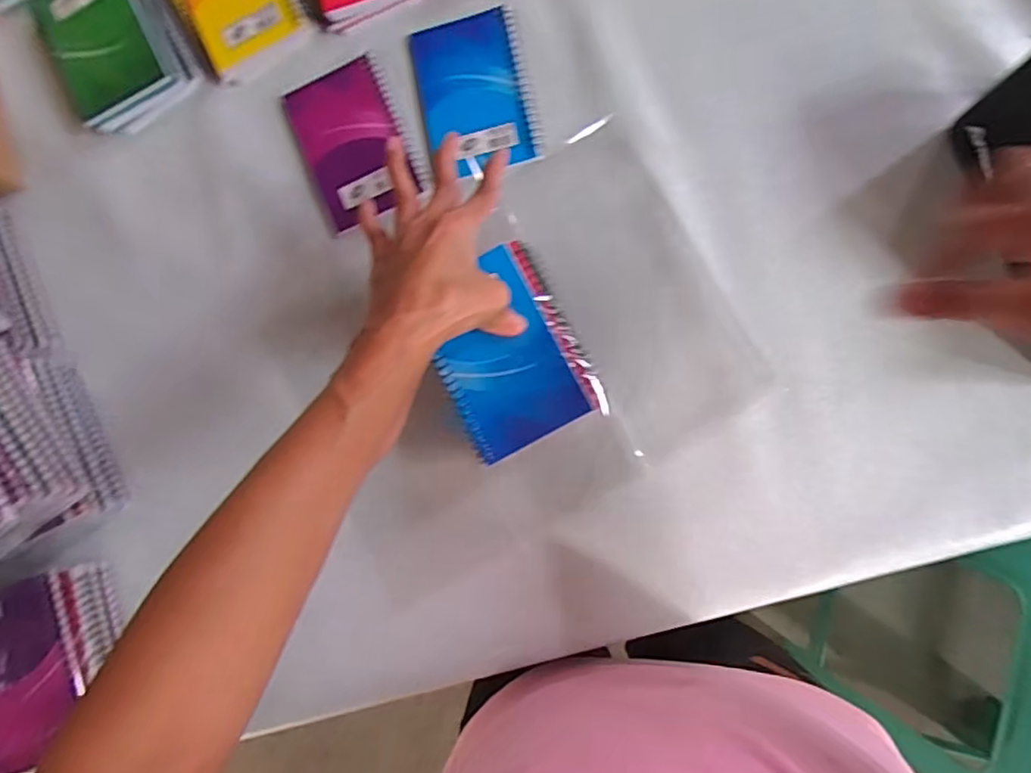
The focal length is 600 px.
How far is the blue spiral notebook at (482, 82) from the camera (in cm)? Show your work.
Edge pixels: (445, 22), (478, 173)
Actual span: about 12.4 cm
Span in the image = sqrt((478 - 445)^2 + (173 - 22)^2) = 155 px
Depth = focal length * actual span / span in the image = 600 * 12.4 / 155 = 48.0 cm
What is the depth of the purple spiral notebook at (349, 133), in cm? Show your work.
Edge pixels: (325, 73), (381, 213)
Actual span: about 12.3 cm
Span in the image = sqrt((381 - 325)^2 + (213 - 73)^2) = 151 px
Depth = focal length * actual span / span in the image = 600 * 12.3 / 151 = 48.9 cm
